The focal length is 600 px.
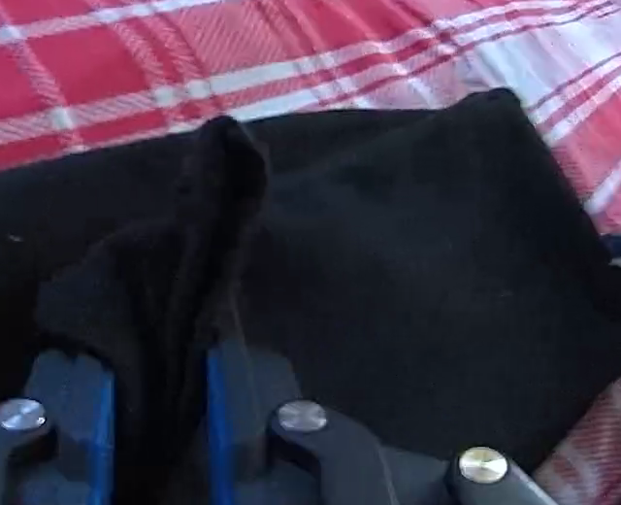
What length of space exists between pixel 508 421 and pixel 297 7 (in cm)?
19.2

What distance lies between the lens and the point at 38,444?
72 mm

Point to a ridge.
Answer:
[207,224]

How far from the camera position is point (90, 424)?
7.8 centimetres

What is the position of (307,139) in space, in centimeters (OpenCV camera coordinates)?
(-0.1, -3.6, 18.9)

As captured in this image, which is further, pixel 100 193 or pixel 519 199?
pixel 519 199

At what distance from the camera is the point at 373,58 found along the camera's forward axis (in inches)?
10.32

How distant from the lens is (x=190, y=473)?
0.355 ft

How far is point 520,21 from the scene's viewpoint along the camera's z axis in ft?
1.164

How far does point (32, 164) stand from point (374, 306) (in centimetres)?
10.0

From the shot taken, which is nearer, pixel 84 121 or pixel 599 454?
pixel 84 121

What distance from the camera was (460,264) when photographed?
196 millimetres

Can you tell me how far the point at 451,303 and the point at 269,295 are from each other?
0.065 m

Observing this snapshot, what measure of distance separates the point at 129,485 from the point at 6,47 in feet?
0.458

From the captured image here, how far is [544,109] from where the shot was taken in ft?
1.009

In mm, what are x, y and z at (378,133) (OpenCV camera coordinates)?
(25, -41, 205)

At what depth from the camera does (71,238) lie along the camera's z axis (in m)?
0.128

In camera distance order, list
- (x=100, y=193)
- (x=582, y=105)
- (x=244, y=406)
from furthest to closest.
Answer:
(x=582, y=105) > (x=100, y=193) > (x=244, y=406)
